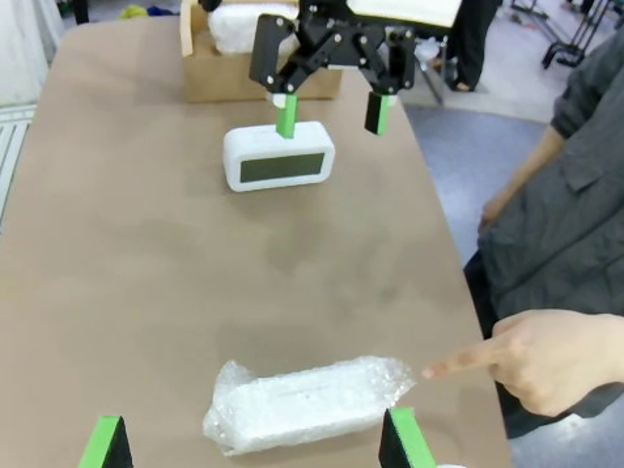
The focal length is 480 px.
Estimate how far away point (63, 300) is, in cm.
52.5
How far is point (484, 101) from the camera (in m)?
2.20
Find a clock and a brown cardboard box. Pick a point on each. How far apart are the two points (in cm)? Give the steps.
Clock: at (263, 158), depth ≈ 56.7 cm
Brown cardboard box: at (213, 76), depth ≈ 65.6 cm
Offset in the image plane ≈ 17.0 cm
Depth offset = 65.6 − 56.7 = 8.9 cm
Straight-line distance = √(offset in the image plane² + depth offset²) = √(17.0² + 8.9²) = 19.2 cm
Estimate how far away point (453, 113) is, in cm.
211.4
